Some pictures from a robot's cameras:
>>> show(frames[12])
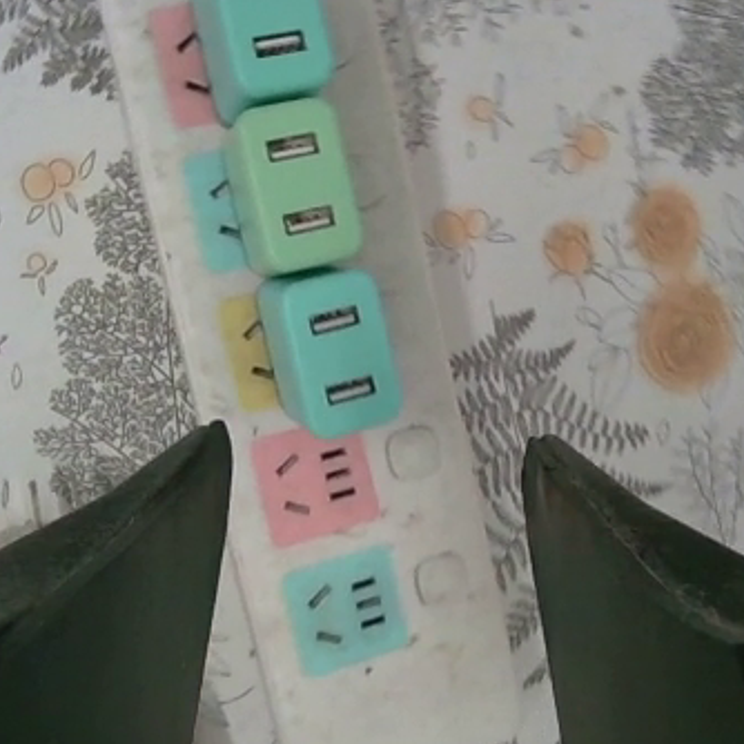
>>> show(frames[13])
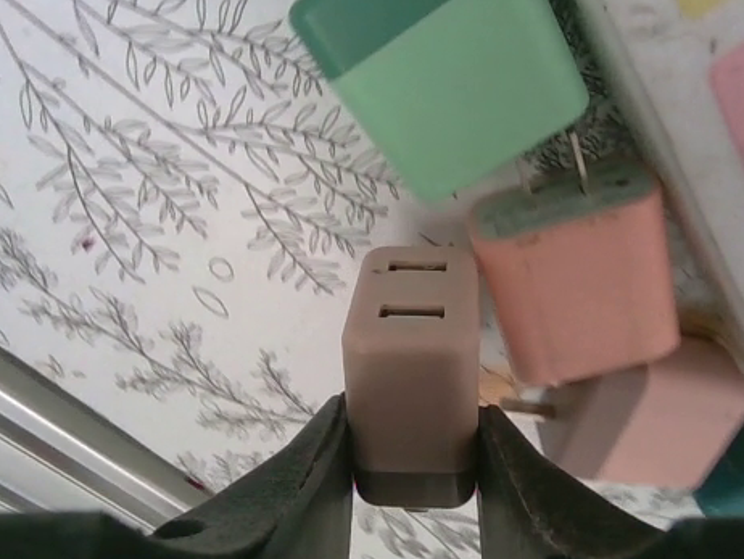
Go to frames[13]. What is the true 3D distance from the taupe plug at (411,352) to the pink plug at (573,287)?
About 0.043 m
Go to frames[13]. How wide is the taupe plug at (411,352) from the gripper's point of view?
About 0.026 m
